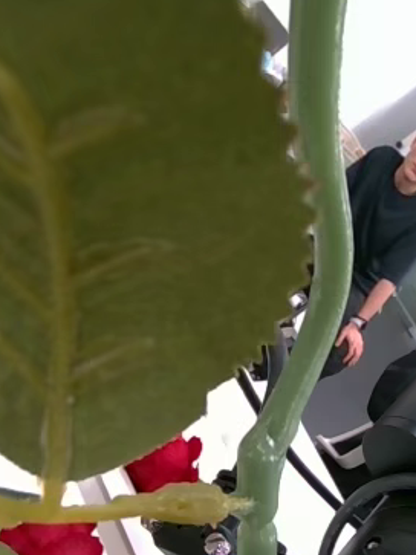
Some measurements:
what depth is pixel (377, 55) at
about 308cm
How far does the camera sit from pixel (369, 81)?
about 325cm
Please tell me the depth of pixel (380, 81) as seen from the camera.
about 328cm
Camera distance of pixel (355, 71)?
about 313cm
How far is pixel (169, 464) from me, looking through this camera?
about 57cm
Checking: how far is pixel (169, 464) from pixel (274, 0)?
about 236cm
Judge whether pixel (274, 0) lies more than 500cm away from the camera. Yes or no?
no
